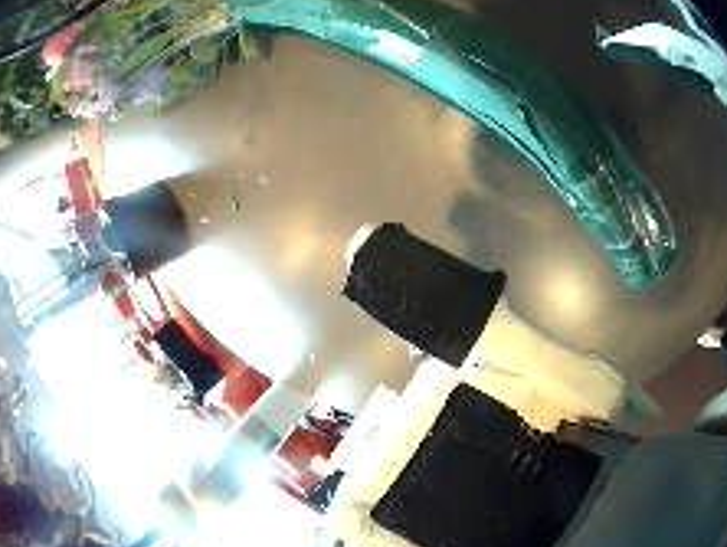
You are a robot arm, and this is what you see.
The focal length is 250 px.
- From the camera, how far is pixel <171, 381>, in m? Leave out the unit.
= 0.967
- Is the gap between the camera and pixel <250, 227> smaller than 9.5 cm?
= no
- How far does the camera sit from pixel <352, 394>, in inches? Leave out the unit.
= 10.9
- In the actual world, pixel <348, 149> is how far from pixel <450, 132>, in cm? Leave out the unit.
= 6.2
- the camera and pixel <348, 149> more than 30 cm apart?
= no
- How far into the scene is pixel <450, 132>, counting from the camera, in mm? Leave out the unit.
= 119
